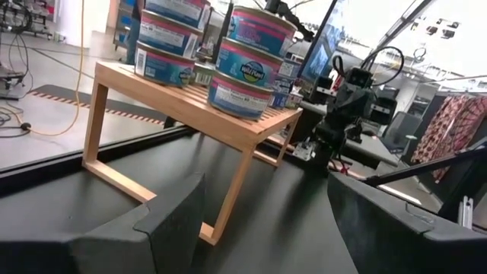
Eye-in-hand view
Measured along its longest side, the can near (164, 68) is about 0.075 metres.
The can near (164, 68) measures 0.043 metres across.
